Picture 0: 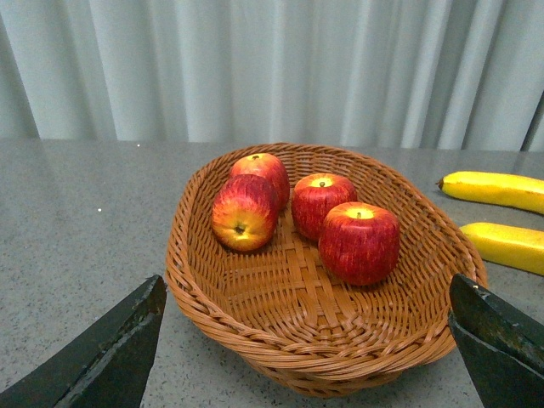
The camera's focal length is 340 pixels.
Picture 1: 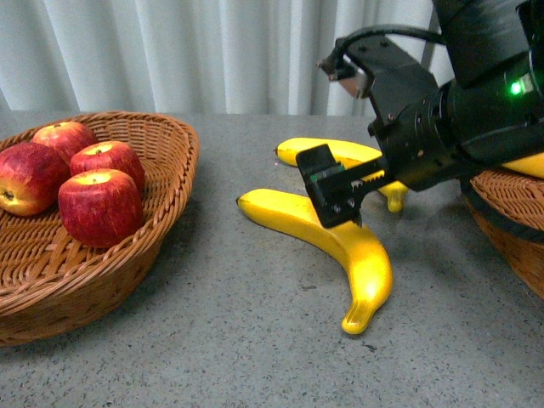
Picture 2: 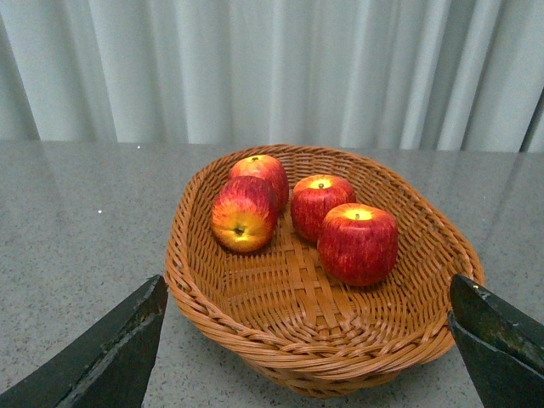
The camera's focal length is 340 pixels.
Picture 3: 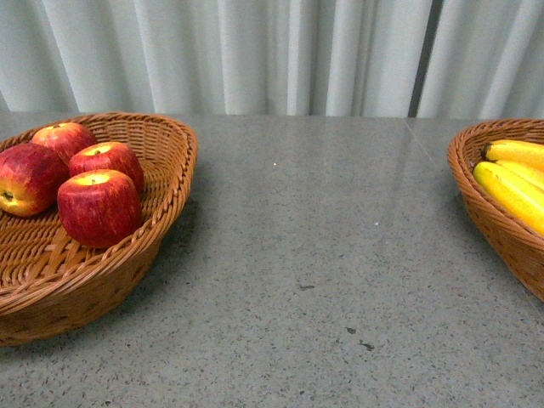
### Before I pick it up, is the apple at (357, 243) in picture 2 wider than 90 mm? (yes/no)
No.

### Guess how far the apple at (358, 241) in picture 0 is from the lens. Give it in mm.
271 mm.

